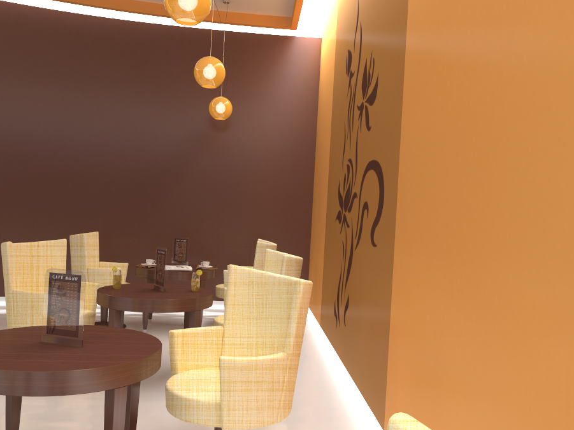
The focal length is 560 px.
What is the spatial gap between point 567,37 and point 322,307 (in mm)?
4905

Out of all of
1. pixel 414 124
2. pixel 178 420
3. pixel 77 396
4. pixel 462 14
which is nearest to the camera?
pixel 462 14

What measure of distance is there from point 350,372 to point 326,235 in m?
2.11

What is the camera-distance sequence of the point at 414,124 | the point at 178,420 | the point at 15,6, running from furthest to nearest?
the point at 15,6 → the point at 178,420 → the point at 414,124

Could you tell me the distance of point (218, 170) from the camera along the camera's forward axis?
773cm

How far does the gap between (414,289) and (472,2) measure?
4.37 feet

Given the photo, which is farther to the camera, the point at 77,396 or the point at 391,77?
the point at 77,396

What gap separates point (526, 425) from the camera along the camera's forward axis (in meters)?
1.62

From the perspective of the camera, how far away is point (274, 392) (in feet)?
8.31

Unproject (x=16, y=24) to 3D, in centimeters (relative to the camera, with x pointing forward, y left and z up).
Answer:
(710, 339, 239)

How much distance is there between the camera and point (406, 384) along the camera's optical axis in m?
2.83

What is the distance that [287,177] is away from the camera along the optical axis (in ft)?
25.6

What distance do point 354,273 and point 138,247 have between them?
4.04m

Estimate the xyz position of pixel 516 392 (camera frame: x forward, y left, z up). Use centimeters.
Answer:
(169, -69, -53)

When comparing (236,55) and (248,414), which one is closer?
(248,414)

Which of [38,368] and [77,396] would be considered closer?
[38,368]

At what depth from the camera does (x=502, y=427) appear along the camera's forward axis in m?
1.77

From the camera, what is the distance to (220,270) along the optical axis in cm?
774

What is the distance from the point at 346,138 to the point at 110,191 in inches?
146

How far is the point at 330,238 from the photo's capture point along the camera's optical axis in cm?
584

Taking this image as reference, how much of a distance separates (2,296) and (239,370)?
227 inches

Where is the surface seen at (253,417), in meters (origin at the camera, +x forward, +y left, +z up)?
(2.48, 0.15, -0.90)

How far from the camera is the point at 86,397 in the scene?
381 centimetres
